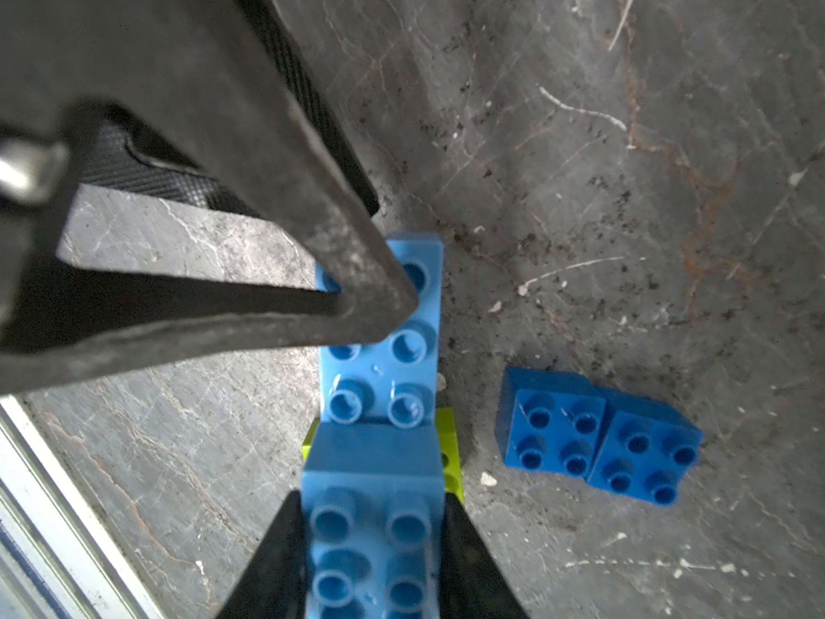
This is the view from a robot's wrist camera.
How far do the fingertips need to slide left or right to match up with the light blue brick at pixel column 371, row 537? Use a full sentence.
In the left-right direction, the light blue brick at pixel column 371, row 537 is displaced from the claw by 0.2 cm left.
